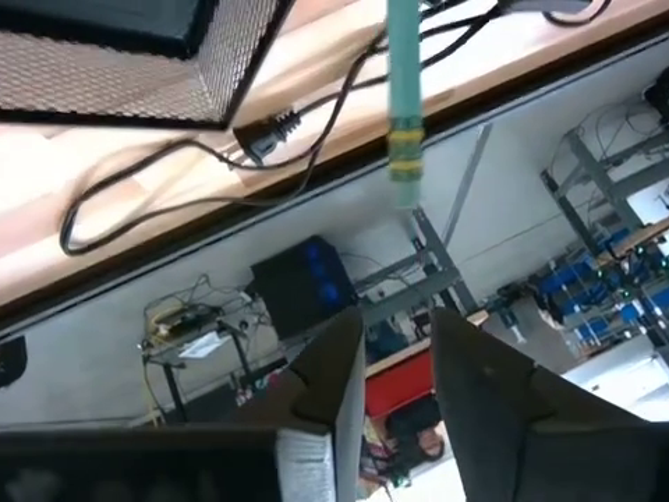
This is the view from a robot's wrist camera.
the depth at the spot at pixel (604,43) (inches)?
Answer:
13.9 inches.
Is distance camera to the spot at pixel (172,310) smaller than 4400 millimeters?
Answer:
yes
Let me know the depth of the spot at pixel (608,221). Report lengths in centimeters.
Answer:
It's about 352.1 centimeters away.
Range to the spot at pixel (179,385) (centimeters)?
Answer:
The depth is 365.9 centimeters.
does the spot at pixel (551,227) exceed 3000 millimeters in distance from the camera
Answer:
yes
